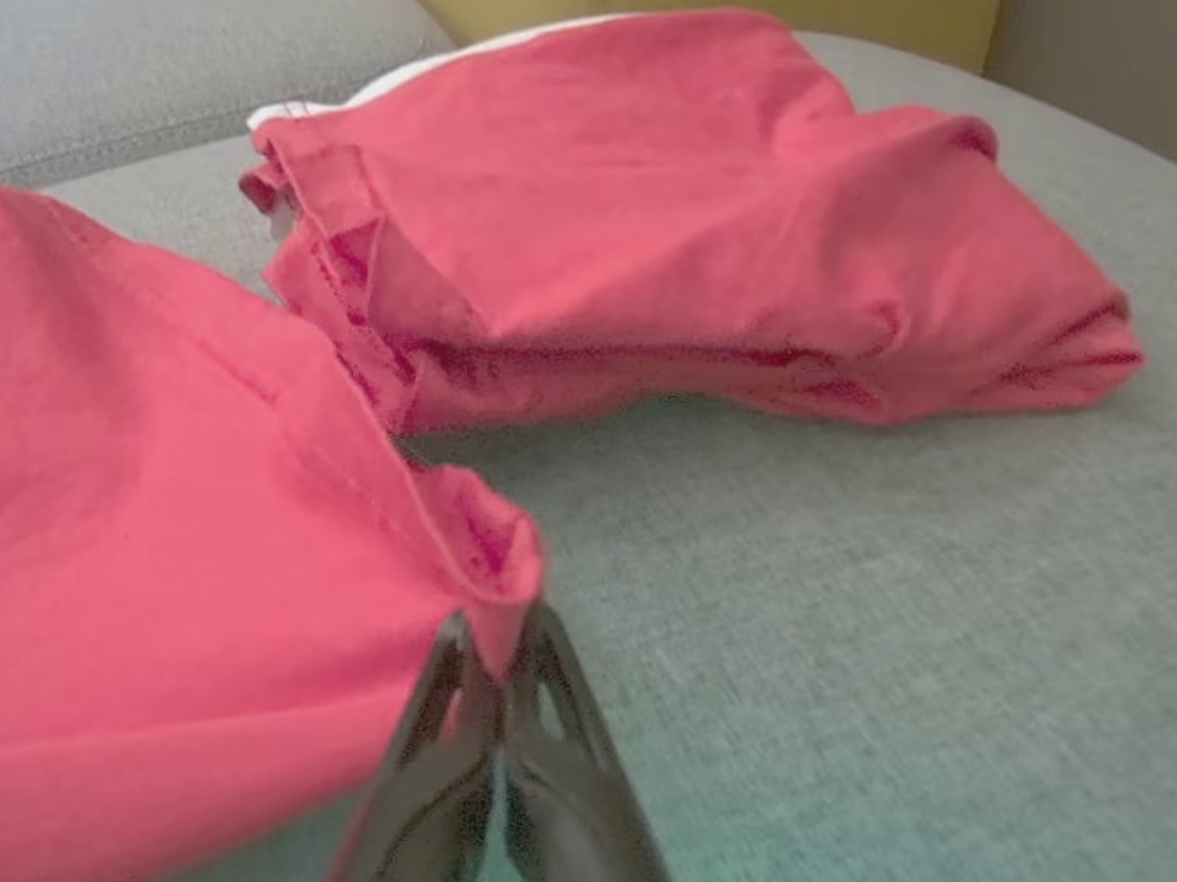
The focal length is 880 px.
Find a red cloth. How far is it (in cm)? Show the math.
Pixel: (618, 220)
Opposite edges: (296, 225), (1041, 213)
Size in pixels = sqrt((1041 - 296)**2 + (225 - 213)**2) = 745 px
Actual size ~ 15.4 cm
Distance = focal length * actual size / size in pixels = 880 * 15.4 / 745 = 18.2 cm
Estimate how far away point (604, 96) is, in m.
0.228
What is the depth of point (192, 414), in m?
0.162
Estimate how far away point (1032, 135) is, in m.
0.288
